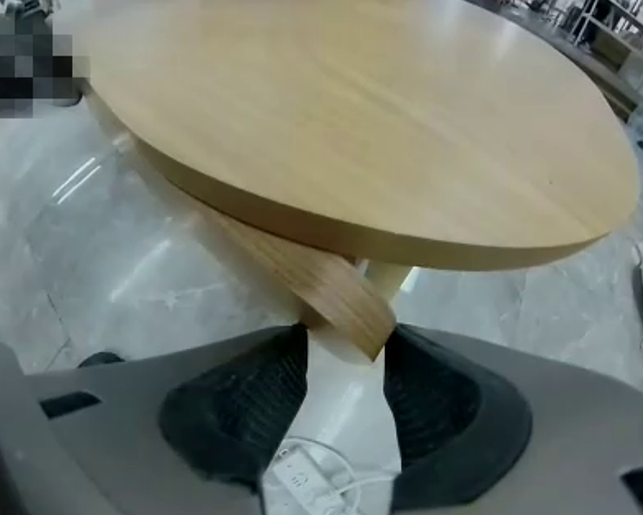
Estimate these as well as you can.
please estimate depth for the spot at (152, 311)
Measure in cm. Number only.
47.1

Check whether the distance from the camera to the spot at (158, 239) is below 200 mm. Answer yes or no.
no

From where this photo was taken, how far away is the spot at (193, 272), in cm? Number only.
51.1

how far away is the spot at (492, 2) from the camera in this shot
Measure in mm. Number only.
1367

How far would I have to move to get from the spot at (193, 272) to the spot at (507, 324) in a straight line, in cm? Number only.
69.5

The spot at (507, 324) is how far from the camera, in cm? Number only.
48.0

